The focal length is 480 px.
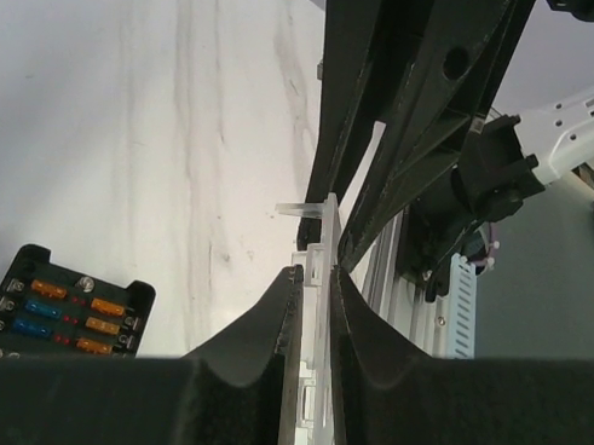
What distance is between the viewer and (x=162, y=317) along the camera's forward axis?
35.0 centimetres

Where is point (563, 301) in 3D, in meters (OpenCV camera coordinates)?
(0.375, 0.112, 0.649)

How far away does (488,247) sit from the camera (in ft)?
1.930

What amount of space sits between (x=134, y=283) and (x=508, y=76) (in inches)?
26.61

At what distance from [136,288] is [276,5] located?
1.364 ft

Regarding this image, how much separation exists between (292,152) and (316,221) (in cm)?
32.4

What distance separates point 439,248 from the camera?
1.693 feet

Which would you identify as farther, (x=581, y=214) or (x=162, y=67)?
(x=581, y=214)

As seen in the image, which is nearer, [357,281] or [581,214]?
[357,281]

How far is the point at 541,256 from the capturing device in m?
0.666

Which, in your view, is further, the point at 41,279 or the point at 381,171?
the point at 41,279

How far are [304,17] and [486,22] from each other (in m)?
0.513

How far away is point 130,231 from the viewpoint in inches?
14.31

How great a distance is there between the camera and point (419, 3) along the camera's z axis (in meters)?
0.152

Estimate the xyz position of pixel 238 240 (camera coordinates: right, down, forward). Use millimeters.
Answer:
(-50, 15, 412)

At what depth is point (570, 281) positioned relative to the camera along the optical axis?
26.88 inches

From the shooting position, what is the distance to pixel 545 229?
2.308 ft

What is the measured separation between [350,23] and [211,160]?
0.966 feet

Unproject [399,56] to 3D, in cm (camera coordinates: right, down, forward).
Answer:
(3.6, -5.8, 16.4)

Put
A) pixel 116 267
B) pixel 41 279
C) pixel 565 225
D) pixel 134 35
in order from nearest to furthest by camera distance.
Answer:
pixel 41 279, pixel 116 267, pixel 134 35, pixel 565 225

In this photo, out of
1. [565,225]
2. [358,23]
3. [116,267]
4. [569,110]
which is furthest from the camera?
[565,225]

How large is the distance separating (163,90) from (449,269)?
1.158 ft

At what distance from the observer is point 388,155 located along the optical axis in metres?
0.160
